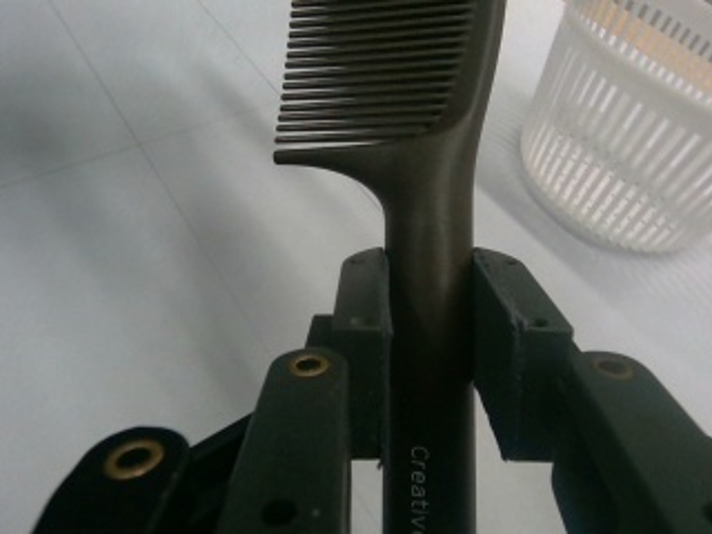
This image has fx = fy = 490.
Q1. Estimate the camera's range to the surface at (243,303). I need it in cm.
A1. 22.8 centimetres

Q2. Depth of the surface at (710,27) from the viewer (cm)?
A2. 24.3 centimetres

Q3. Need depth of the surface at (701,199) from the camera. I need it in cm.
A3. 22.2 centimetres

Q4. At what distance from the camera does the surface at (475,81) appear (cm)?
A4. 8.8 centimetres

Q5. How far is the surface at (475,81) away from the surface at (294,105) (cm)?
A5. 3.4 centimetres

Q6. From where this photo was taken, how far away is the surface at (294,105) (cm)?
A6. 9.4 centimetres

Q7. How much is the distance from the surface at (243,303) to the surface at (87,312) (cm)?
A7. 6.7 centimetres

